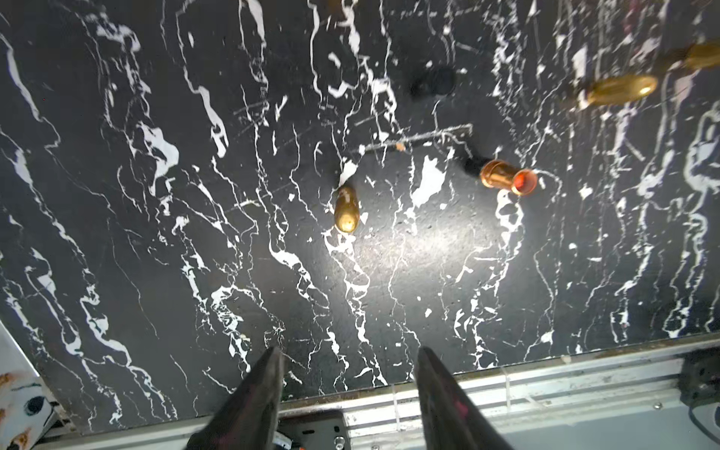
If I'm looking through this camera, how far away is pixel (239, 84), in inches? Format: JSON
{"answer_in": 8.0}
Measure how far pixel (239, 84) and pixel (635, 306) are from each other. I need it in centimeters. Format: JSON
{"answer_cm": 44.4}
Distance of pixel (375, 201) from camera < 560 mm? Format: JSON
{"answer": true}
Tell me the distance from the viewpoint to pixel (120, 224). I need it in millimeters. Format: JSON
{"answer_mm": 236}
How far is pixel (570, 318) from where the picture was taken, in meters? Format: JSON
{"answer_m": 0.274}
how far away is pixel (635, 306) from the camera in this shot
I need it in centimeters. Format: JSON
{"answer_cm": 27.0}
